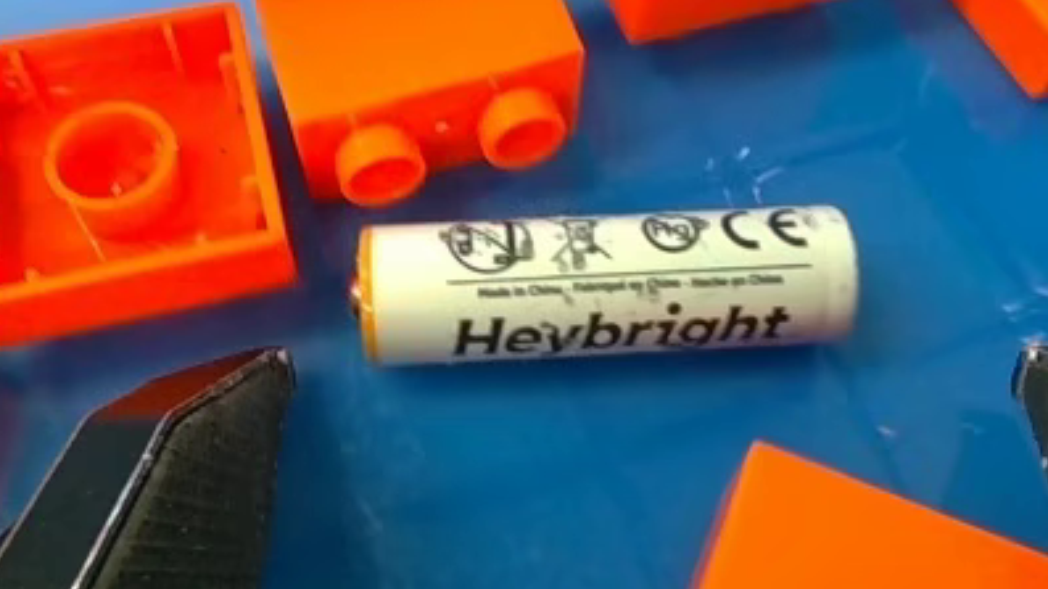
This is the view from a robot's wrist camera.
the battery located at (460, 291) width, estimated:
13 millimeters.
